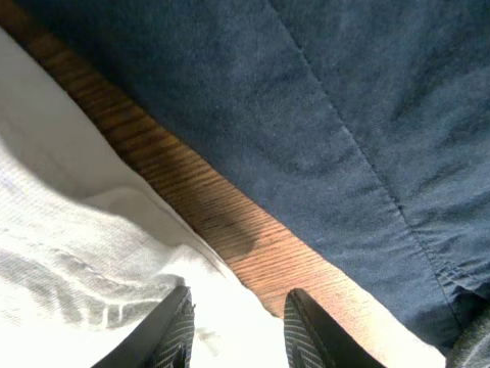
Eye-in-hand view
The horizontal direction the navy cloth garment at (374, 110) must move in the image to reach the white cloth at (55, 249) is left.
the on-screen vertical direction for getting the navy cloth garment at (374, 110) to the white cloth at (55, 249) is down
